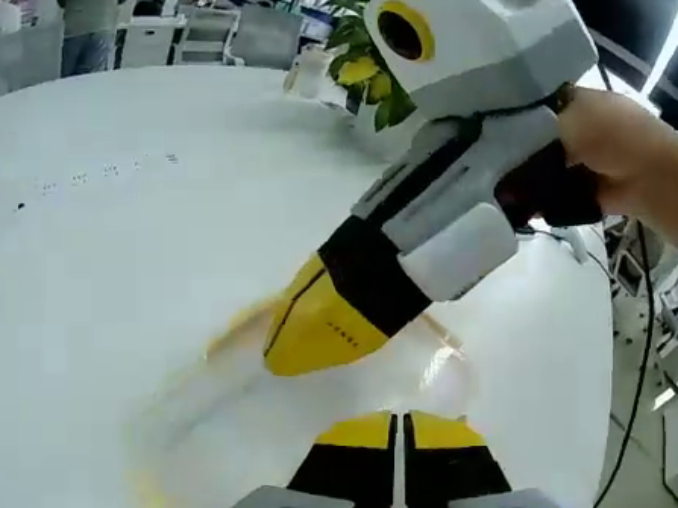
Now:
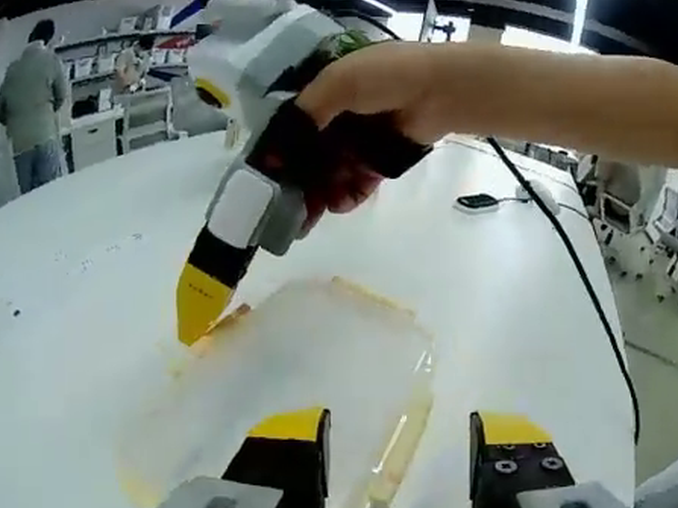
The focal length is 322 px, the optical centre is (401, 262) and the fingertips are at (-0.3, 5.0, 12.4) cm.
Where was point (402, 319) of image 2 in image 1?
[446, 346]
